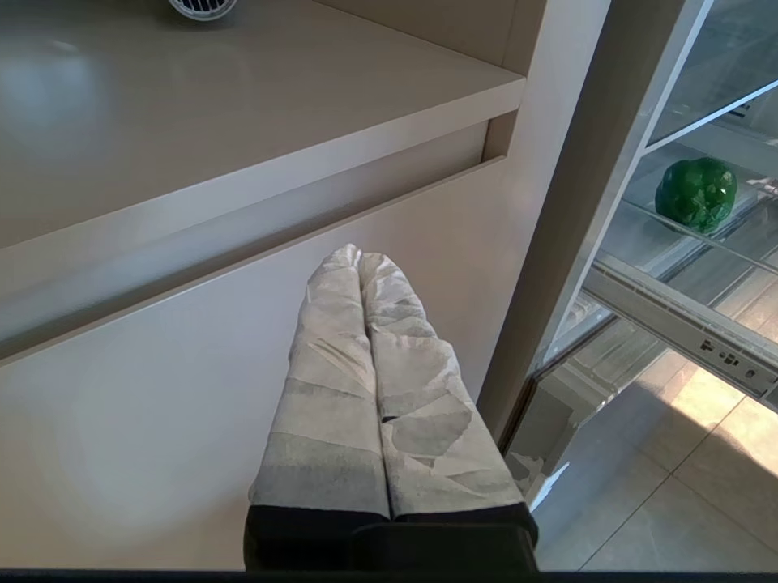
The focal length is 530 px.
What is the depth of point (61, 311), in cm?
22.1
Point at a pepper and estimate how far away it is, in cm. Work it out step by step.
Location: (695, 193)
Edge pixels: (683, 225), (711, 158)
Span in pixels = sqrt((711 - 683)^2 + (225 - 158)^2) = 73 px
Actual span ≈ 8.1 cm
Depth = focal length * actual span / span in pixels = 530 * 8.1 / 73 = 58.8 cm
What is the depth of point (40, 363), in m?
0.23
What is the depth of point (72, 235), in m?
0.20
